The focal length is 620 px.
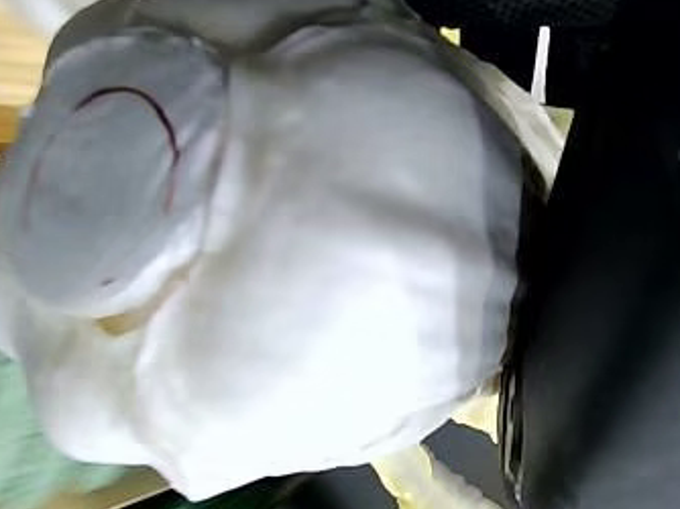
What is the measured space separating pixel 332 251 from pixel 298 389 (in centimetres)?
1.4

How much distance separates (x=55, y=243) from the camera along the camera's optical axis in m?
0.07

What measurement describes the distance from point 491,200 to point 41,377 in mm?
51

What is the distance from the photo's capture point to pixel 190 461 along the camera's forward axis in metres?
0.07

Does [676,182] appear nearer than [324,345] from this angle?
Yes

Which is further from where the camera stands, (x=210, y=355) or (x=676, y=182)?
(x=210, y=355)

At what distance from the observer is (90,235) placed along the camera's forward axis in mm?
65

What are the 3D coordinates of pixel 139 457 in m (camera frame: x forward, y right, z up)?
(0.071, -0.020, -0.021)

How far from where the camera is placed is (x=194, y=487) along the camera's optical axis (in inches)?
2.75

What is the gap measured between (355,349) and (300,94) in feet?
0.08

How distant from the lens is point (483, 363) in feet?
0.21

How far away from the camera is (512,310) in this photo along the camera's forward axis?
0.207ft

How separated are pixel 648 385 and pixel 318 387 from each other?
0.03 meters

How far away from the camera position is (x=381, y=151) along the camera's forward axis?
2.30 inches

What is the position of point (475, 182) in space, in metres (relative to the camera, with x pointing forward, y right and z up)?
(0.060, 0.014, 0.007)

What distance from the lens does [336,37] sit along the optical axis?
0.06 metres

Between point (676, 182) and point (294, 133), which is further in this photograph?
point (294, 133)

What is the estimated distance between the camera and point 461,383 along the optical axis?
62mm

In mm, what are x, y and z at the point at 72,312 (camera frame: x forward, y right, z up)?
(68, -26, -6)

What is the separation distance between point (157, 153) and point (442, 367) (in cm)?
3.5

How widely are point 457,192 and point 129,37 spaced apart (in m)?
0.04
